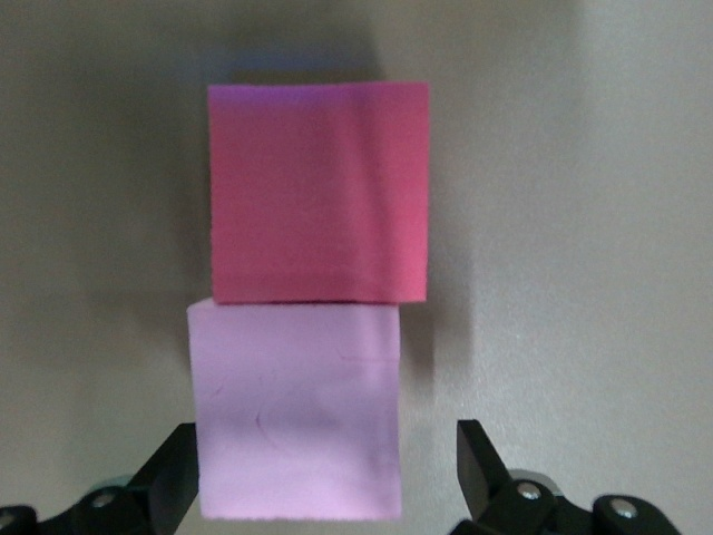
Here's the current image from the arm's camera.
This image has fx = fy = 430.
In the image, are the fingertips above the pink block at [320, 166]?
No.
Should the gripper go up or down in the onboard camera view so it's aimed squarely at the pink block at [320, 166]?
Up.
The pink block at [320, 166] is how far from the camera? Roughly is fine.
~12 cm.
